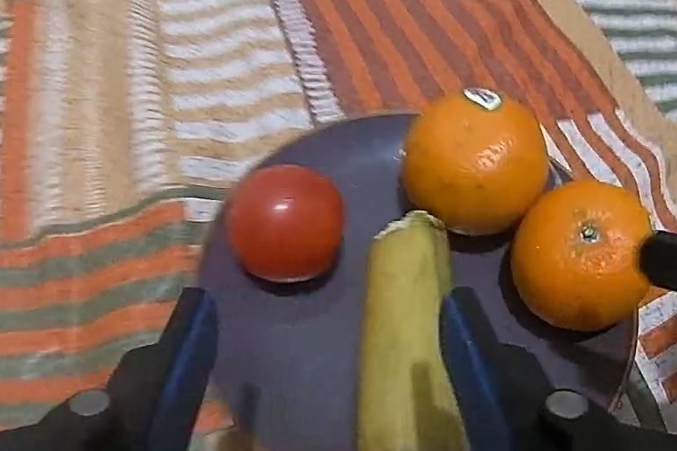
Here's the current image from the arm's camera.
**If someone behind the camera can't find the tomato seen at (283, 217), should I say check to the right or left of the yellow corn cob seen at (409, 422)?**
left

**Ranking the objects by how close they appear to the image's bottom edge, closest first, does the yellow corn cob rank above the tomato seen at (283, 217)?**
yes

**If the image's left-right axis were reversed, which side of the yellow corn cob would the tomato seen at (283, 217) be on: left or right?**
right

